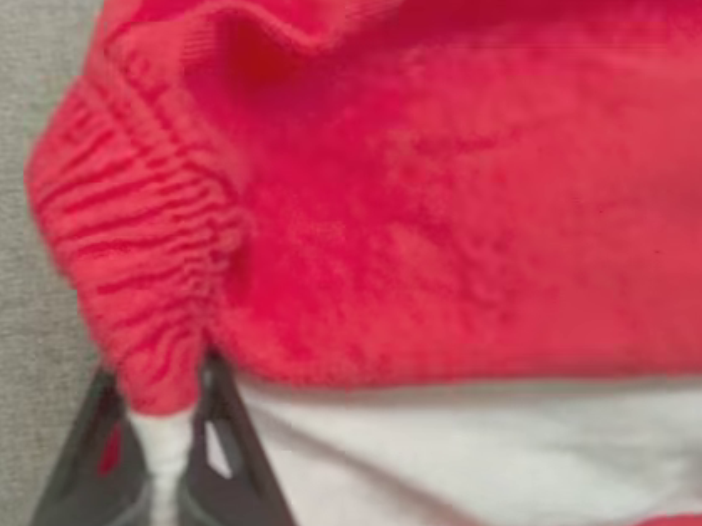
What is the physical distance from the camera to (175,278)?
0.312 ft

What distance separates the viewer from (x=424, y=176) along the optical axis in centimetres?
11.8

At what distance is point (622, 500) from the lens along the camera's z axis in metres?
0.147

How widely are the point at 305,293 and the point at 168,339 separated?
0.026 m

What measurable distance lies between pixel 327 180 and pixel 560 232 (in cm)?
3.3

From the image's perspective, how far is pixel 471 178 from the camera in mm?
120

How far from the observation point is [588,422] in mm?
138

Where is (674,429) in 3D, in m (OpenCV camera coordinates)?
(0.050, 0.027, 0.143)

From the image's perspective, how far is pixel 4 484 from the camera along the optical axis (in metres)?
0.133

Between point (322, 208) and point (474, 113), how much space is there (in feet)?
0.083

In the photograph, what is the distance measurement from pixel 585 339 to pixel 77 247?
0.071 m

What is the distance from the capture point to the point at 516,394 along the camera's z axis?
132 mm

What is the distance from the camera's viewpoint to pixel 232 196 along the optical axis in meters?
0.102

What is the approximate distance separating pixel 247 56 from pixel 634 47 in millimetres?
61

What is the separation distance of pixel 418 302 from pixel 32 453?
0.243 feet

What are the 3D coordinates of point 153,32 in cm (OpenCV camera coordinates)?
(-2.4, -2.9, 10.1)

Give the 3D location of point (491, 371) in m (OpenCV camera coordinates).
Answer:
(0.019, 0.015, 0.121)

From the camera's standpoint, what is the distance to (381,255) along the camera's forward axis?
116mm
